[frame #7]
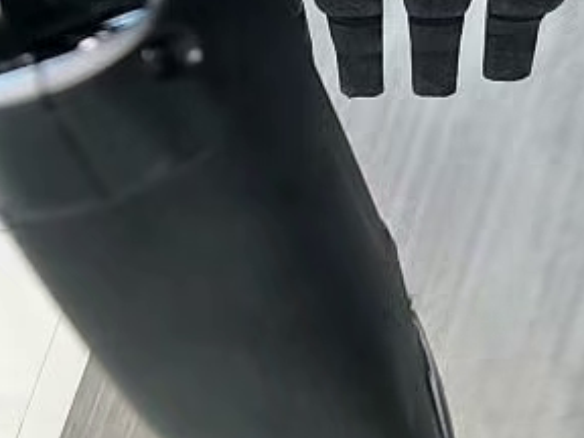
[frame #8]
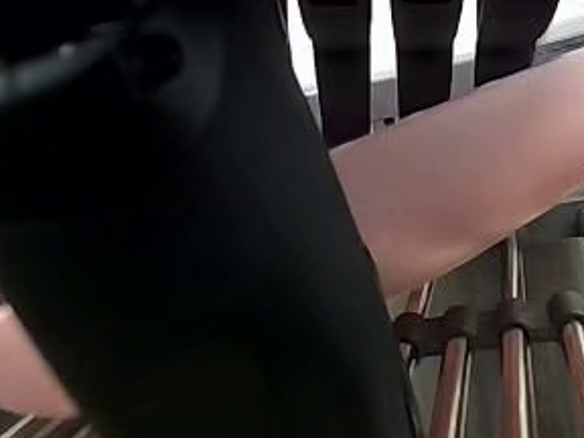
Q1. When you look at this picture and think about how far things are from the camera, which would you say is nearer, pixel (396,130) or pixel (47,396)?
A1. Pixel (396,130)

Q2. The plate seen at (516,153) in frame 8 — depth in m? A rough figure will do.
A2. Approx. 0.09 m

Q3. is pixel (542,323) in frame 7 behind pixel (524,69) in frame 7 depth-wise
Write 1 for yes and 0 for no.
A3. 1

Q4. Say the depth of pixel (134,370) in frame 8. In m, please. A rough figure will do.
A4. Approx. 0.06 m

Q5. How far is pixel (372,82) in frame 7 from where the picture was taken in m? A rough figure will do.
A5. Approx. 0.16 m

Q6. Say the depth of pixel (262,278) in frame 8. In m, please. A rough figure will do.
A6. Approx. 0.06 m

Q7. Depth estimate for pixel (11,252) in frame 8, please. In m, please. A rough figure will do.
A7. Approx. 0.05 m

